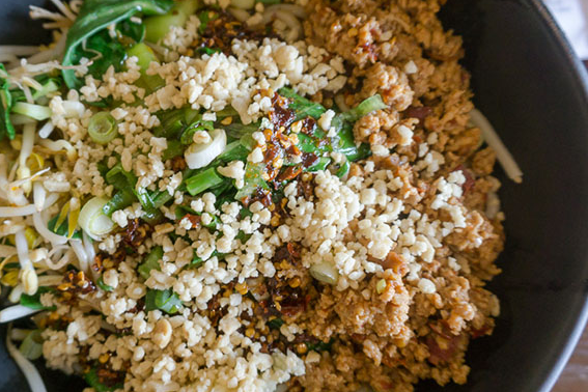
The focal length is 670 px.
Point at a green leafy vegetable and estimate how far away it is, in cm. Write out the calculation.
Pixel: (102, 22)
Edge pixels: (61, 60), (170, 0)
Size in the image = sqrt((170 - 61)**2 + (60 - 0)**2) = 124 px
Physical size ~ 3.7 cm
Distance from the camera = focal length * physical size / size in the image = 670 * 3.7 / 124 = 20.0 cm
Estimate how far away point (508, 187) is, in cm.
20.0
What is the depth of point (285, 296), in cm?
18.8
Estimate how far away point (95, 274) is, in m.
0.192
